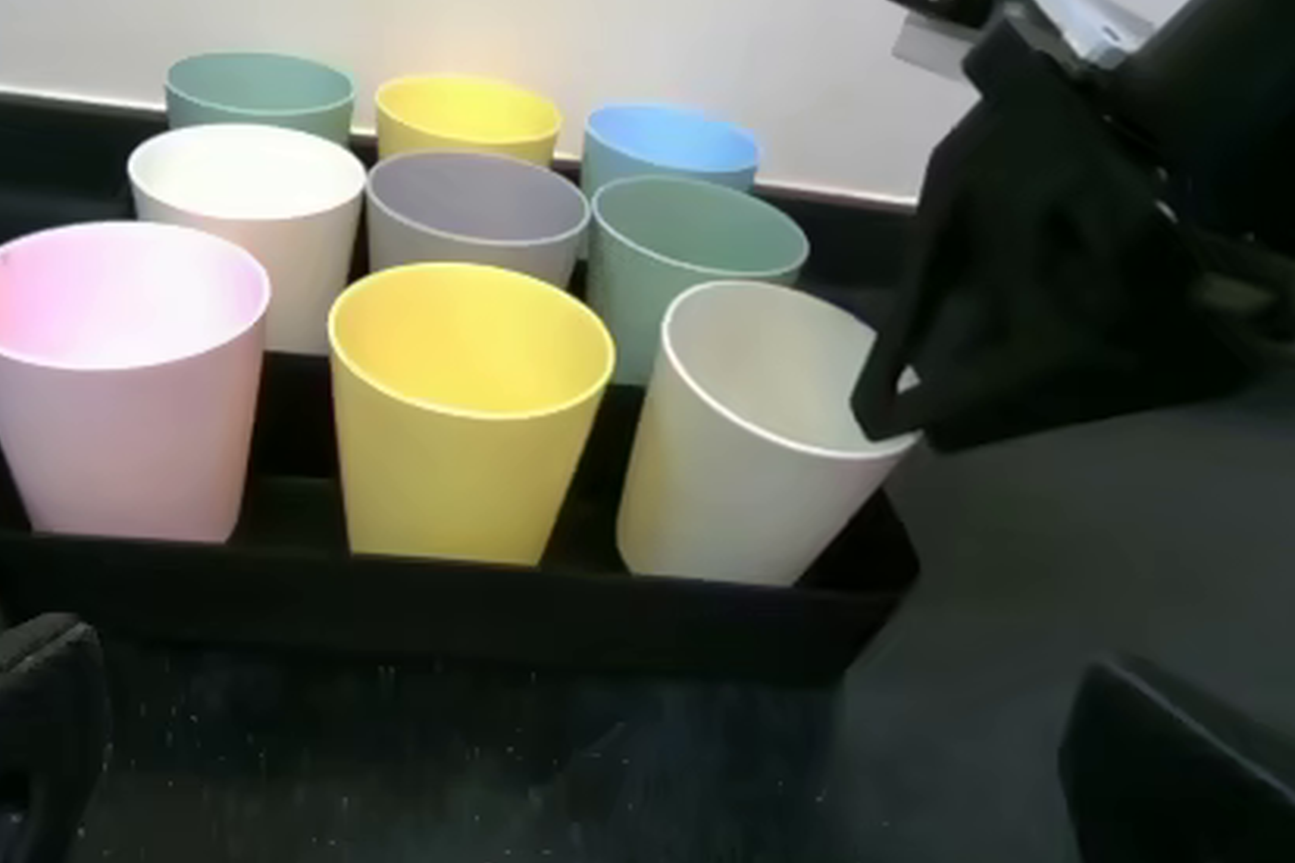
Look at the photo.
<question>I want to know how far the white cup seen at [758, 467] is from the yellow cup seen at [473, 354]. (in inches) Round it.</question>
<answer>Looks like 4 in.</answer>
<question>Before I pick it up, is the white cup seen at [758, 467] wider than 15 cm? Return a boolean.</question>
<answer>false</answer>
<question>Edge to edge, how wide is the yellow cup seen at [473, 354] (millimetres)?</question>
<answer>63 mm</answer>
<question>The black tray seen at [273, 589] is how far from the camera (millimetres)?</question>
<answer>About 260 mm from the camera.</answer>
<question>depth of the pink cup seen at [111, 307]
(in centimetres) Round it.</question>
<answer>Around 28 cm.</answer>
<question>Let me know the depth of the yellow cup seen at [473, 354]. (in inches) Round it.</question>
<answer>It's roughly 12 in from the lens.</answer>
